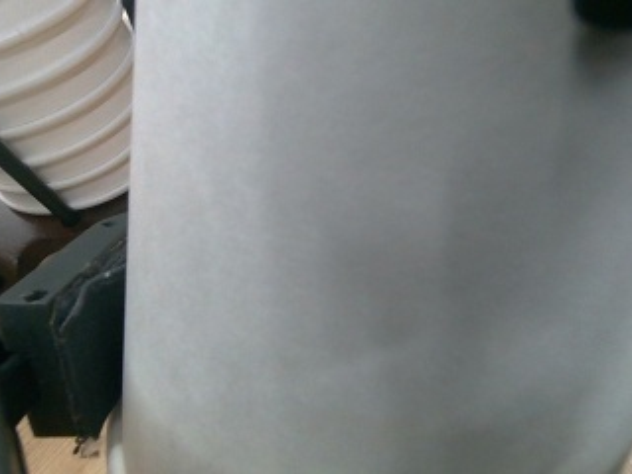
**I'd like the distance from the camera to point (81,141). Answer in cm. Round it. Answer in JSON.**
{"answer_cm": 17}

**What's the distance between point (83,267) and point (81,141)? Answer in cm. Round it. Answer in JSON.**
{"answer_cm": 11}

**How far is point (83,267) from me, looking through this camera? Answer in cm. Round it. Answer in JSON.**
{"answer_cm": 7}

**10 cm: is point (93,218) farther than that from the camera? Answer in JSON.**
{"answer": true}

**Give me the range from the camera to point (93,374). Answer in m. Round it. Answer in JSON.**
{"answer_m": 0.07}

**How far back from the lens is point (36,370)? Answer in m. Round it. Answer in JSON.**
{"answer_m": 0.07}

